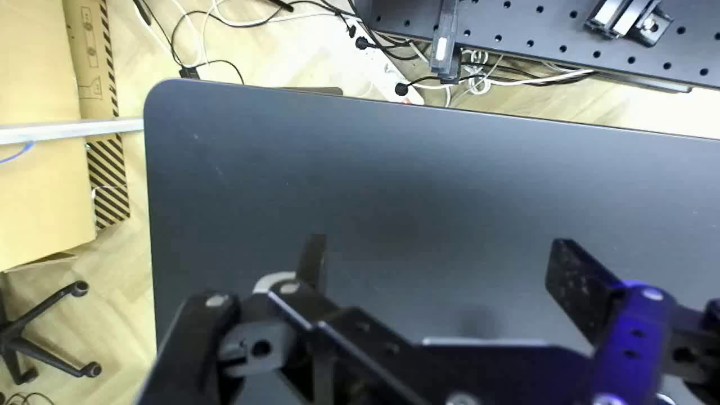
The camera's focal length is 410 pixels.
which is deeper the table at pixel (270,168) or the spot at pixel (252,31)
the spot at pixel (252,31)
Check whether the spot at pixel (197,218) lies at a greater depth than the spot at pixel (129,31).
no
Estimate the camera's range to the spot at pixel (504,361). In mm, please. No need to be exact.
about 90 mm
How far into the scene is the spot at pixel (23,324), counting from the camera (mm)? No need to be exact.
about 1664 mm
